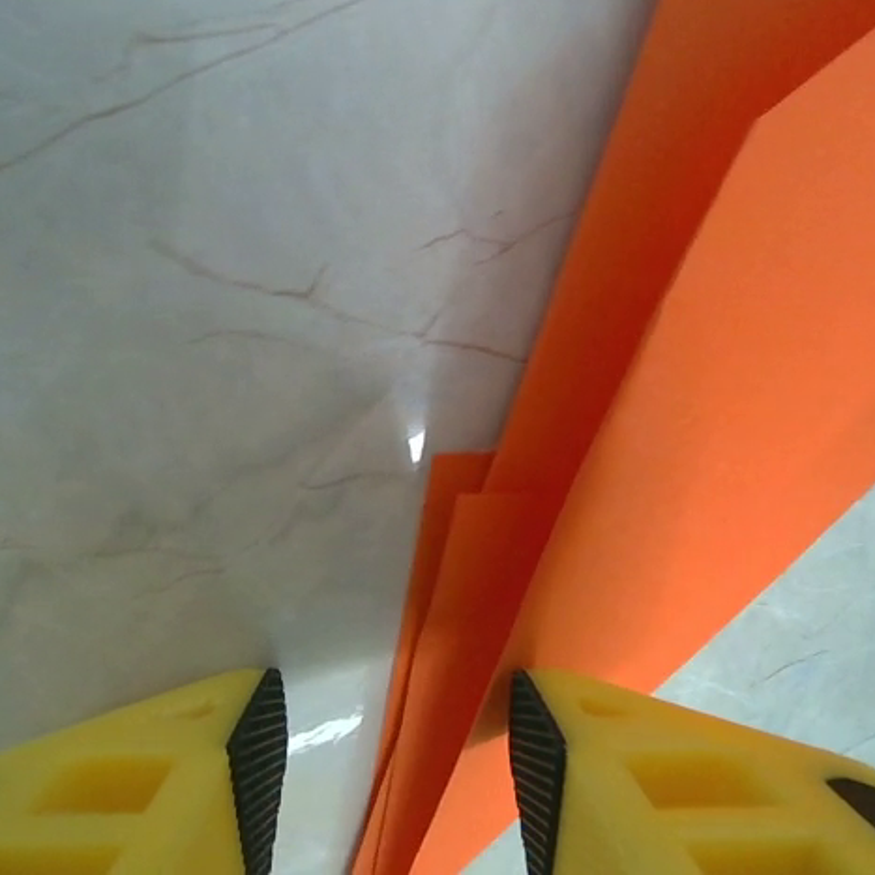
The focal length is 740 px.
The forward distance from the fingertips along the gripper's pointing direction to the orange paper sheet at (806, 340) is 4 cm.
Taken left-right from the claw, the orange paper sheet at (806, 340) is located 6 cm right.
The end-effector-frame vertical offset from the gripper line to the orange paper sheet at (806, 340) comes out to 4 cm up.
